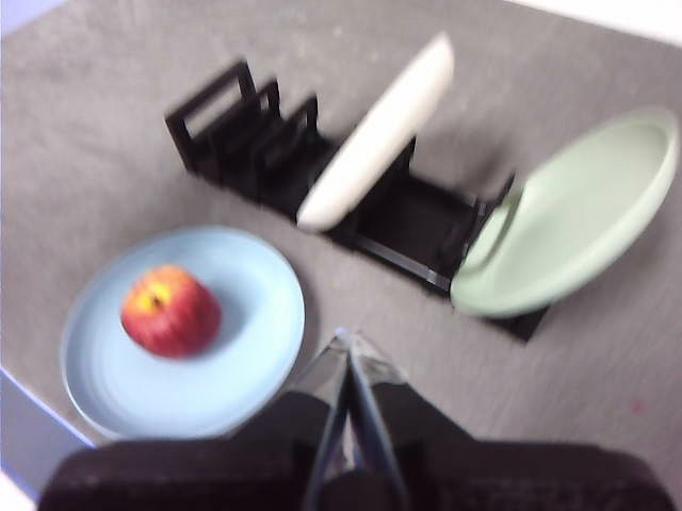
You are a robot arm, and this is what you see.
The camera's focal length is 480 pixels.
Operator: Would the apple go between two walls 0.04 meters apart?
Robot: No.
